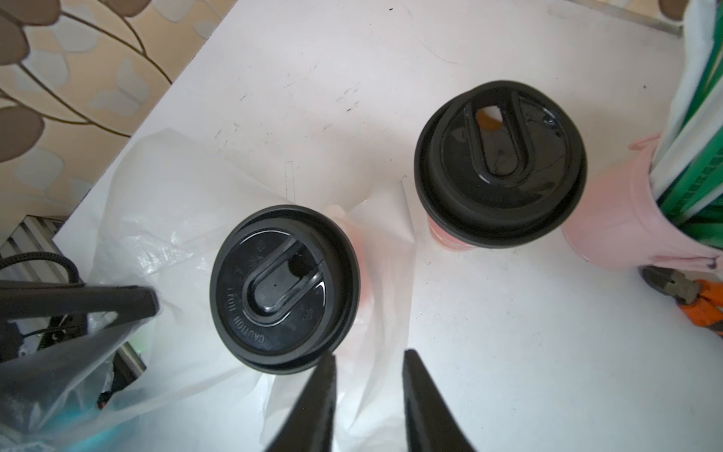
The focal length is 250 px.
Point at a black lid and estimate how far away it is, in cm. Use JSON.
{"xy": [284, 277], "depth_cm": 14.8}
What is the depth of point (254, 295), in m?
0.150
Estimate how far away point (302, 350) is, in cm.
14.1
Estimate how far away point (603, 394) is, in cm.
24.2
